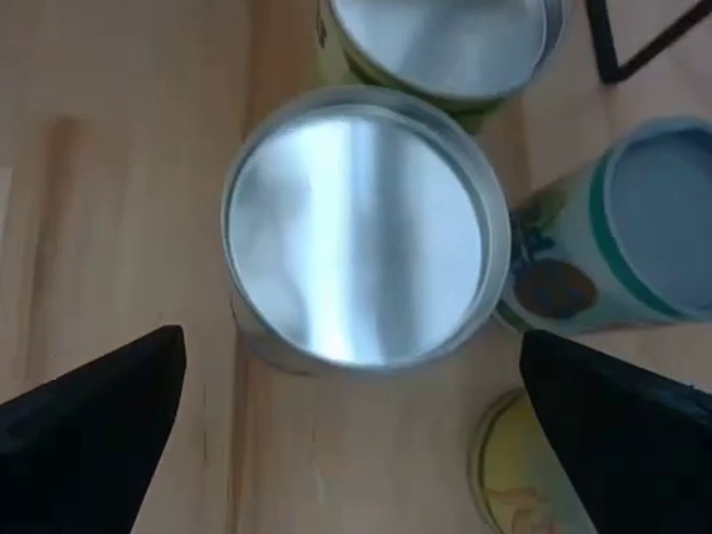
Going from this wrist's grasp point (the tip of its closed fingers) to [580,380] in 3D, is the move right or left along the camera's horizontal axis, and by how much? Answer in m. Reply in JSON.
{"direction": "right", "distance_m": 0.039}

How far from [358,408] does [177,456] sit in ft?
0.24

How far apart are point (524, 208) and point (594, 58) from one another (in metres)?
0.13

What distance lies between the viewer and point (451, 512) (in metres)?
0.20

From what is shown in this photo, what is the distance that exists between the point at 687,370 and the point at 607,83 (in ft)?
0.49

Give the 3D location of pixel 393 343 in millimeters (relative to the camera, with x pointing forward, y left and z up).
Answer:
(104, -8, -16)

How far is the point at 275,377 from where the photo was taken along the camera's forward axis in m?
0.19

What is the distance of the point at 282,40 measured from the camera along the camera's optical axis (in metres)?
0.23

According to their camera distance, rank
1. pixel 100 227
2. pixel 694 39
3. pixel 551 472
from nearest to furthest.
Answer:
pixel 551 472, pixel 100 227, pixel 694 39

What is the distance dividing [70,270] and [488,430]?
0.591ft

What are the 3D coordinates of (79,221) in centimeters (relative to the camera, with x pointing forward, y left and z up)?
(18.8, 11.3, 1.9)

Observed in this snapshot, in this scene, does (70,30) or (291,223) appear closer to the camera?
(291,223)

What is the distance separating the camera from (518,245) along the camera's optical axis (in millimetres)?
188

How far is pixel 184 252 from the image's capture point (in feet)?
0.64

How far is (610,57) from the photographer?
265mm

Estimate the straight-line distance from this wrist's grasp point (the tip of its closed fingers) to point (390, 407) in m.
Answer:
0.10

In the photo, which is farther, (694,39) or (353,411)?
(694,39)

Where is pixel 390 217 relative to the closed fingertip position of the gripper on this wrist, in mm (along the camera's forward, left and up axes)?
(3, -6, 32)

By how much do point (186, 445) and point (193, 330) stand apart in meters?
0.04

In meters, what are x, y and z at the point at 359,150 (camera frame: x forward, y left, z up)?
(0.114, -0.001, 0.027)

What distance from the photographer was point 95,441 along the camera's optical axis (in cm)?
6.7

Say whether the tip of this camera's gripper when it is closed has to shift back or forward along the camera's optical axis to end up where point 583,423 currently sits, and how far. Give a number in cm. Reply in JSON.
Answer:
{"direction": "back", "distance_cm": 2.0}

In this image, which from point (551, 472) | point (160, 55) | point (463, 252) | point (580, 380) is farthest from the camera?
point (160, 55)

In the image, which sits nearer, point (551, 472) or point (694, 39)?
point (551, 472)

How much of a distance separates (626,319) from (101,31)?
241 millimetres

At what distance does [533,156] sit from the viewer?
9.61 inches

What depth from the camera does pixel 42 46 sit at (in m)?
0.20
